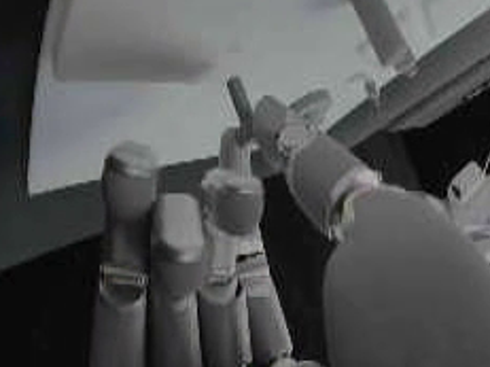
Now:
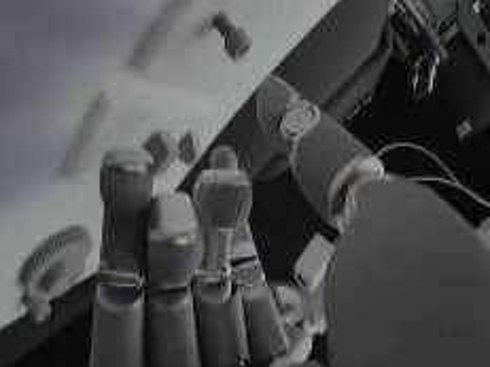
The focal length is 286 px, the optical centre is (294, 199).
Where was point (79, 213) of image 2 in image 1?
[338, 80]
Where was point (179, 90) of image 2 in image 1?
[426, 22]
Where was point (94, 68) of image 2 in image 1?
out of view
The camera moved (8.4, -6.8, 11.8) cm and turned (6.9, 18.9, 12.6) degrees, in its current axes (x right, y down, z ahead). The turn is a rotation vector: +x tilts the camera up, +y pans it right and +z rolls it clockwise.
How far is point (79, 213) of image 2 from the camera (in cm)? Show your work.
Match in image 1: (338, 80)
Lens distortion: too large to triangulate
Depth ≈ 16.8 cm
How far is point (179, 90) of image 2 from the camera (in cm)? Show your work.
Match in image 1: (426, 22)
Lens distortion: too large to triangulate
Depth ≈ 16.6 cm
